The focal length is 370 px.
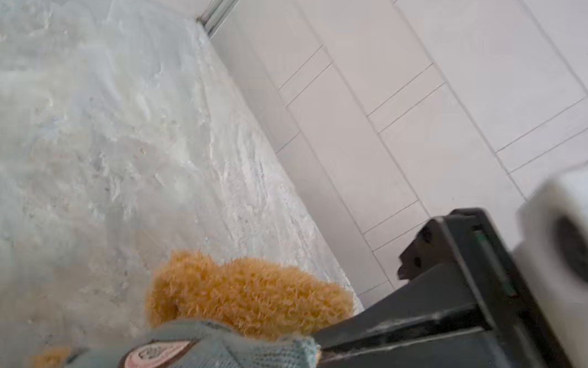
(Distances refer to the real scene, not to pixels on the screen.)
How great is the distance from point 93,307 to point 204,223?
0.195 metres

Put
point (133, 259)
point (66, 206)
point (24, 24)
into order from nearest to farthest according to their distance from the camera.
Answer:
point (66, 206), point (133, 259), point (24, 24)

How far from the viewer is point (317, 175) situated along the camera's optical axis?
800mm

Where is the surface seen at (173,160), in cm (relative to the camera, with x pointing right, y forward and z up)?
(-16.8, 49.6, 2.8)

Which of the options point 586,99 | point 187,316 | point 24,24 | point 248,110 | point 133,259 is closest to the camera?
point 187,316

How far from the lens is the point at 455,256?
0.538 feet

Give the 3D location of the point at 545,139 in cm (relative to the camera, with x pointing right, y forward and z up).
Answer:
(38.2, 64.2, 5.8)

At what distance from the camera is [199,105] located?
626 mm

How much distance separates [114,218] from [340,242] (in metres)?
0.513

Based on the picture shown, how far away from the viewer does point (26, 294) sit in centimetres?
26.3

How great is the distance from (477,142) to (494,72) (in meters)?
0.103

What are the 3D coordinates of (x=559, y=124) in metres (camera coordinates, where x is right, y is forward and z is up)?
(0.396, 0.634, 0.078)

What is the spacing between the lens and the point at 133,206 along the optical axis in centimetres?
39.7

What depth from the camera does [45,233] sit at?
30.2cm

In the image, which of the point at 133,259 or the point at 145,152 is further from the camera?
the point at 145,152

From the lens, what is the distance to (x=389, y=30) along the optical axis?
0.724 metres

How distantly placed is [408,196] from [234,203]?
0.350 m

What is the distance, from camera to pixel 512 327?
14.7 centimetres

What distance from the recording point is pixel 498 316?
0.487ft

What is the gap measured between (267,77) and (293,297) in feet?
2.271

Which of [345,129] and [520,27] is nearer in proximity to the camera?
[520,27]

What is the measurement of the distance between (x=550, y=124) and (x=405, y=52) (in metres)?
0.249

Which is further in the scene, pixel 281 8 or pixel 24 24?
pixel 281 8
